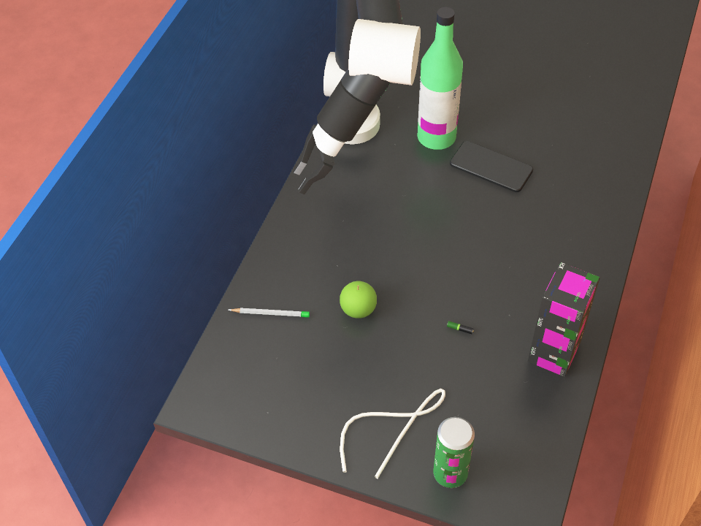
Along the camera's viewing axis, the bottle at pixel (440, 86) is 1.87 m out.
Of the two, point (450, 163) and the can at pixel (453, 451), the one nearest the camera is the can at pixel (453, 451).
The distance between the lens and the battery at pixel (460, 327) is 1.74 m.
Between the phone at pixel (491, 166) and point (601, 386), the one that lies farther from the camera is point (601, 386).
